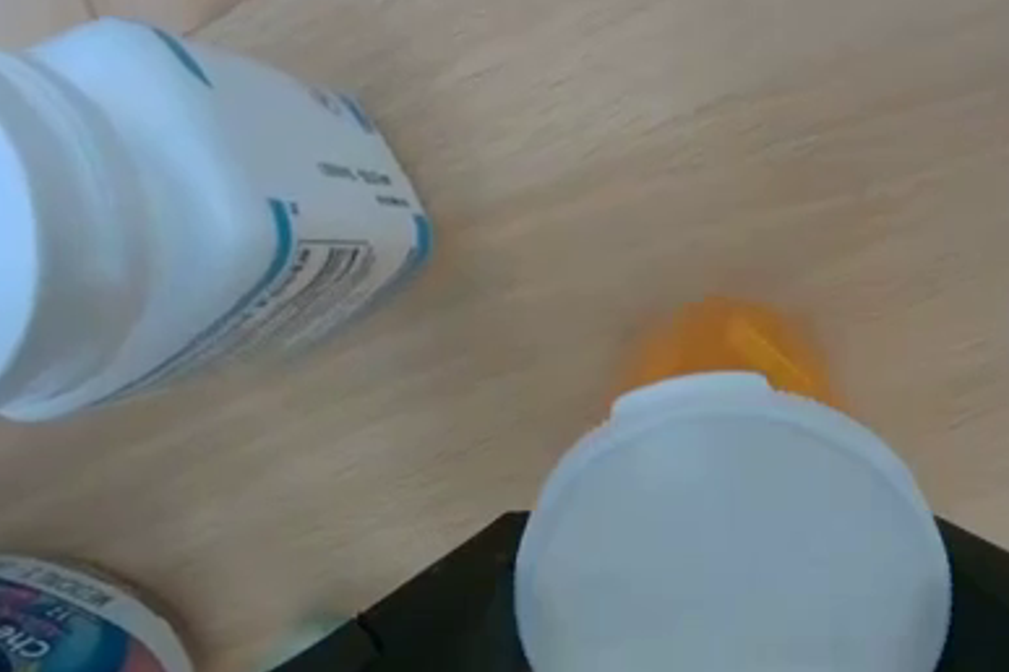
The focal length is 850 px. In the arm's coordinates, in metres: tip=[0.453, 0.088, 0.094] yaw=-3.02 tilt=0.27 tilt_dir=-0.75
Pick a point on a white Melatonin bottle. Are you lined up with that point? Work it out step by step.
White Melatonin bottle: pixel (74, 214)
Spot straight below the gripper: (707, 551)
Offset right in the picture ≈ -0.057 m
Offset up in the picture ≈ 0.041 m
Picture right, in the arm's axes = (cos(yaw), sin(yaw)) = (cos(-3.02), sin(-3.02)) = (-0.993, -0.121)
Picture up, in the arm's axes = (-sin(yaw), cos(yaw)) = (0.121, -0.993)
Move = offset right × picture right + offset up × picture up = -0.057 × (-0.993, -0.121) + 0.041 × (0.121, -0.993) = (0.062, -0.034) m
Target = tip + move = (0.453, 0.088) + (0.062, -0.034) = (0.515, 0.054) m
Length of the move = √(0.062² + (-0.034)²) = 0.071 m
Lined up (within 0.02 m)? 0.071 ≥ 0.02, so no
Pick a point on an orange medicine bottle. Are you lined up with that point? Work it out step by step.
Orange medicine bottle: pixel (718, 342)
Spot straight below the gripper: (707, 551)
Offset right in the picture ≈ -0.002 m
Offset up in the picture ≈ 0.024 m
Picture right, in the arm's axes = (cos(yaw), sin(yaw)) = (cos(-3.02), sin(-3.02)) = (-0.993, -0.121)
Picture up, in the arm's axes = (-sin(yaw), cos(yaw)) = (0.121, -0.993)
Move = offset right × picture right + offset up × picture up = -0.002 × (-0.993, -0.121) + 0.024 × (0.121, -0.993) = (0.005, -0.024) m
Target = tip + move = (0.453, 0.088) + (0.005, -0.024) = (0.458, 0.064) m
Length of the move = √(0.005² + (-0.024)²) = 0.025 m
Lined up (within 0.02 m)? 0.025 ≥ 0.02, so no
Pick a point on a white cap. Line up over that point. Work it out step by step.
White cap: pixel (731, 610)
Spot straight below the gripper: (707, 551)
Offset right in the picture ≈ 0.004 m
Offset up in the picture ≈ 0.002 m
Picture right, in the arm's axes = (cos(yaw), sin(yaw)) = (cos(-3.02), sin(-3.02)) = (-0.993, -0.121)
Picture up, in the arm's axes = (-sin(yaw), cos(yaw)) = (0.121, -0.993)
Move = offset right × picture right + offset up × picture up = 0.004 × (-0.993, -0.121) + 0.002 × (0.121, -0.993) = (-0.004, -0.002) m
Target = tip + move = (0.453, 0.088) + (-0.004, -0.002) = (0.449, 0.086) m
Length of the move = √((-0.004)² + (-0.002)²) = 0.004 m
Lined up to begin with (within 0.02 m)? 0.004 < 0.02, so yes
